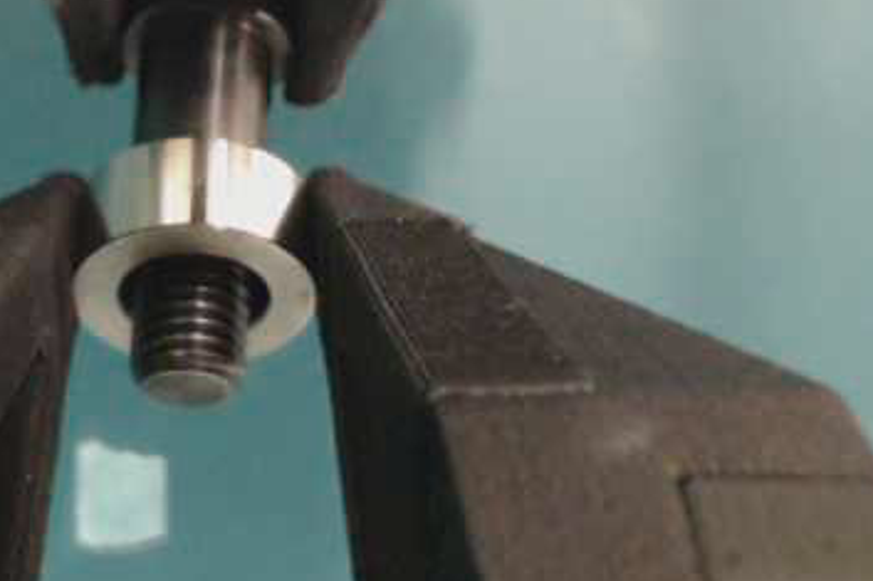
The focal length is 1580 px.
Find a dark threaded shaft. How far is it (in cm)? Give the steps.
Position in the image: (194, 297)
Endpoints: (190, 255), (190, 404)
Size in the image = 404 − 255 = 149 px
True size ≈ 1.3 cm
Distance = focal length × true size / size in the image = 1580 × 1.3 / 149 = 13.8 cm
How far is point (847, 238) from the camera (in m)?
0.225
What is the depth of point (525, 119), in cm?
22.7
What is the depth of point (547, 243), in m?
0.221
